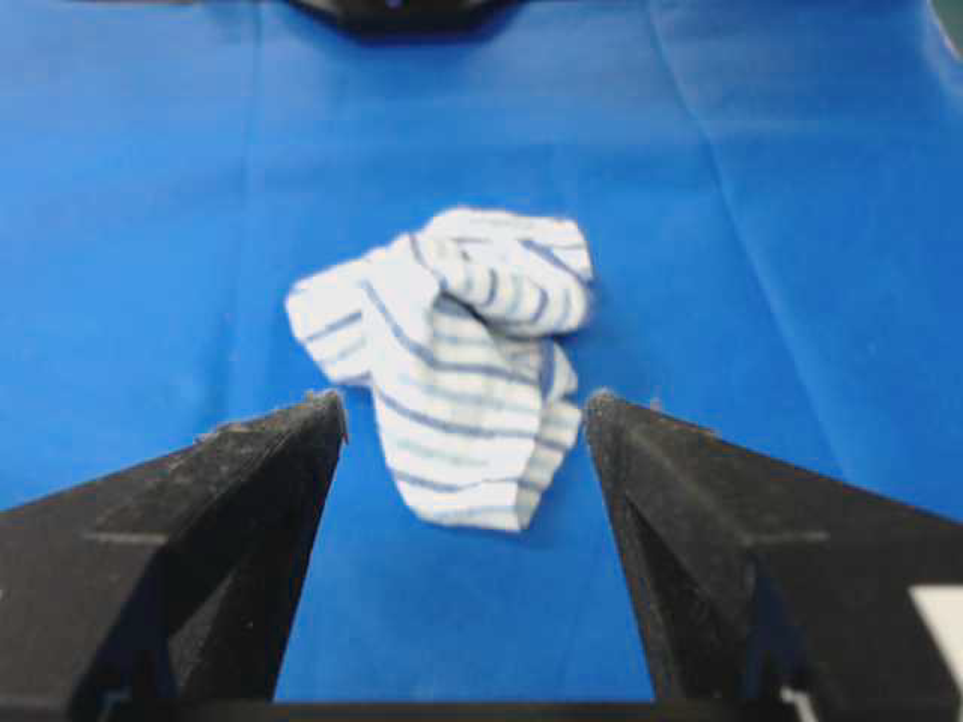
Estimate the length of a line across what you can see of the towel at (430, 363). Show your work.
Physical size ≈ 12.3 cm
Endpoints: (310, 354), (576, 376)
Size in pixels = √((576 − 310)² + (376 − 354)²) = 267 px
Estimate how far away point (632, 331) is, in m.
0.497
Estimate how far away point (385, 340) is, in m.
0.398
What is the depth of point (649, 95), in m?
0.659
